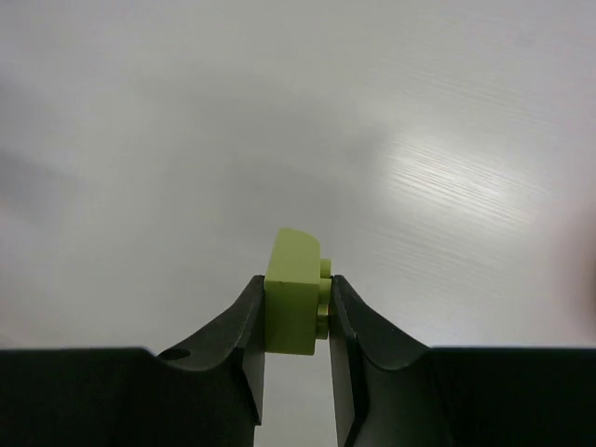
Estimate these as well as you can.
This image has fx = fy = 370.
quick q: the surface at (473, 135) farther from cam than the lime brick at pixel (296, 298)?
Yes.
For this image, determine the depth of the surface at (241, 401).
0.074 metres.
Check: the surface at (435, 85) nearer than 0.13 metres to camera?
No.
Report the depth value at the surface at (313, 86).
0.329 metres.
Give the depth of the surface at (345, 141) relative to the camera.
0.334 metres.
